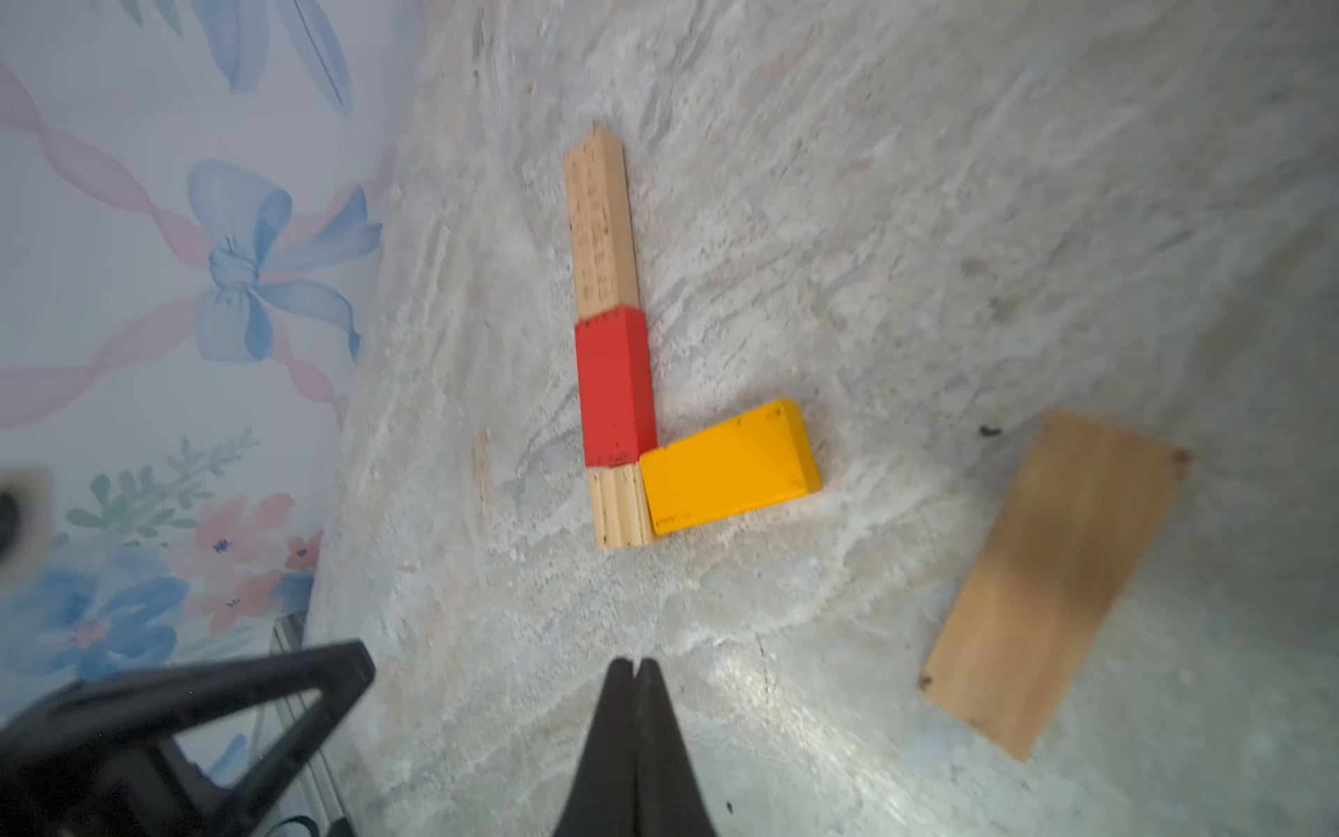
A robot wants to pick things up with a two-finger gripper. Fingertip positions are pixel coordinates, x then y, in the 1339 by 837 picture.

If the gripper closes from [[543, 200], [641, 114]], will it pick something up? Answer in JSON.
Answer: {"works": false, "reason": "off_balance"}

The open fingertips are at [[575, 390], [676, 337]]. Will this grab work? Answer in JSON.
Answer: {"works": true}

